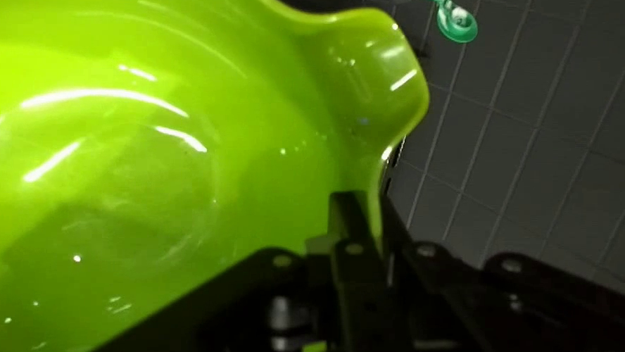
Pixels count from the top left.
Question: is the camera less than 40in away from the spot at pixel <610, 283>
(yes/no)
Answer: yes

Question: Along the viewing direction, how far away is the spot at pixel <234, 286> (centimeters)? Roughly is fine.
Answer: 11cm

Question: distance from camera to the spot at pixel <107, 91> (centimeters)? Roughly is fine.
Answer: 21cm

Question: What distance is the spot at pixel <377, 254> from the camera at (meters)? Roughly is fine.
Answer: 0.13m

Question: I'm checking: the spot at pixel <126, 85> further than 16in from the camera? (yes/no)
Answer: no

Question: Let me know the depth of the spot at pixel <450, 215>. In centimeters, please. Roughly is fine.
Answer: 59cm

